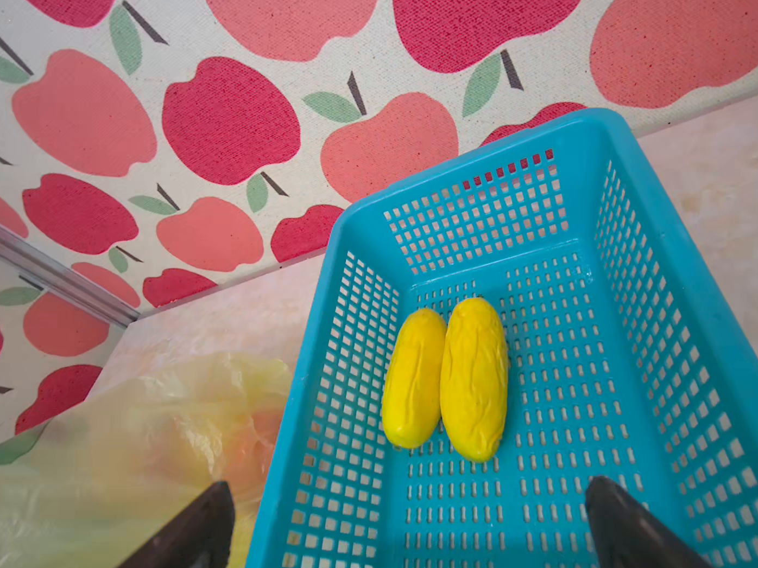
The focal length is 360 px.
[request] Would you mind estimating how wide the long yellow fruit @ (475, 370) is, in cm?
[reply] 5.1 cm.
[request] How long is the long yellow fruit @ (475, 370) please, in cm?
[reply] 12.0 cm.
[request] Depth reading at the basket, in cm?
[reply] 27.8 cm.
